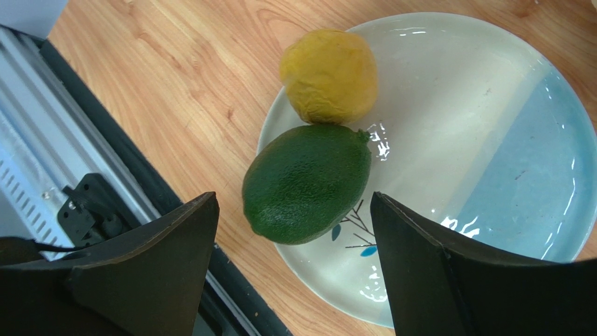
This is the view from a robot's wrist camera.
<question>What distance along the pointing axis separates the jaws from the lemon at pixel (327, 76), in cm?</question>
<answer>5.8 centimetres.</answer>
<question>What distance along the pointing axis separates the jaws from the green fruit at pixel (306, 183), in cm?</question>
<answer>1.3 centimetres.</answer>
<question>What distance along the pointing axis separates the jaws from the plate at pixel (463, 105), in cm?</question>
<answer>7.1 centimetres.</answer>
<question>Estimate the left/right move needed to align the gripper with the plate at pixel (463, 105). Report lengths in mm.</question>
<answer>Right: 108 millimetres.</answer>
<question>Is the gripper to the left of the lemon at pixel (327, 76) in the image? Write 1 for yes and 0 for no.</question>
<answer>1</answer>
